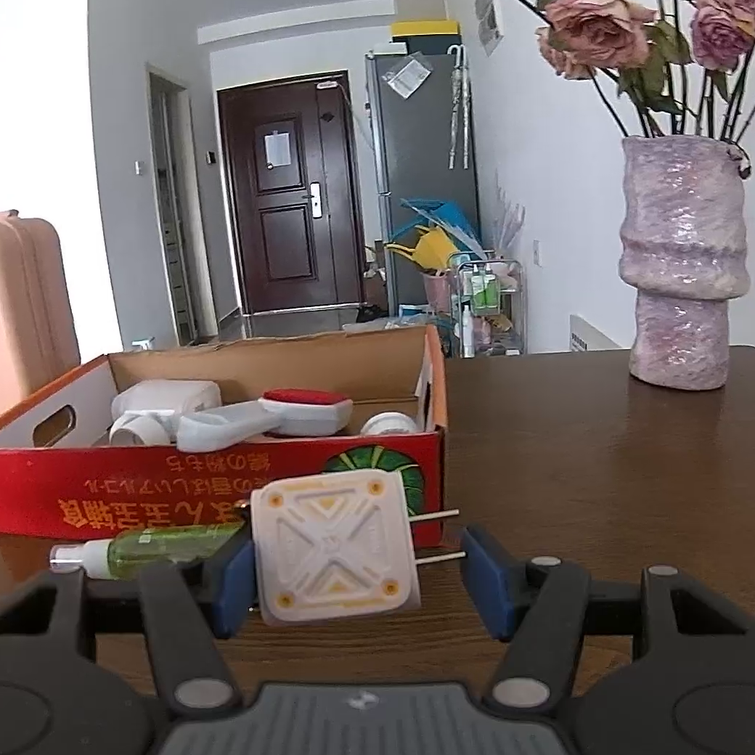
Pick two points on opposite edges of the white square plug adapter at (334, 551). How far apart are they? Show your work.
Actual span ≈ 3.6 cm
Endpoints: (326, 473), (342, 618)
Span in the image = sqrt((342 - 326)^2 + (618 - 473)^2) = 146 px
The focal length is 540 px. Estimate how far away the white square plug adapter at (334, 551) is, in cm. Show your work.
Depth = focal length * actual span / span in the image = 540 * 3.6 / 146 = 13.3 cm
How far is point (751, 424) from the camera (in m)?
0.385
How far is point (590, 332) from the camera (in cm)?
130.5
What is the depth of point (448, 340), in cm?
234.5
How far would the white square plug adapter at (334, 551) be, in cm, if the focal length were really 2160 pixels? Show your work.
Depth = focal length * actual span / span in the image = 2160 * 3.6 / 146 = 53.3 cm
